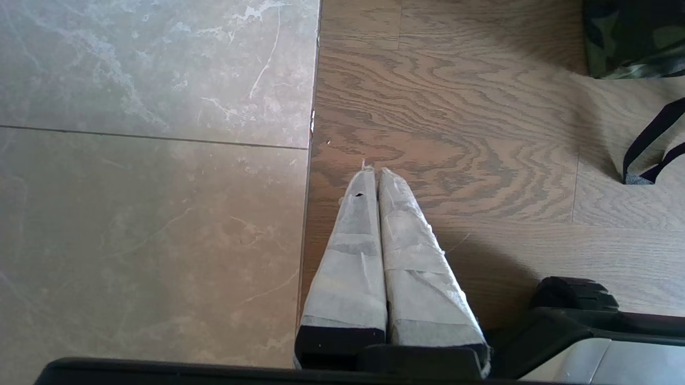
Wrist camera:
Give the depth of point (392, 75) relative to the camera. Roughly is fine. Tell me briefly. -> I'd say 56 cm.
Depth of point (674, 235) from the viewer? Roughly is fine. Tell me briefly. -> It's roughly 57 cm from the lens.
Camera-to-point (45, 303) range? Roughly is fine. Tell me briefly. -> 60 cm or so.
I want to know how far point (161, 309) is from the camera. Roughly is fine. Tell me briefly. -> Depth: 58 cm.
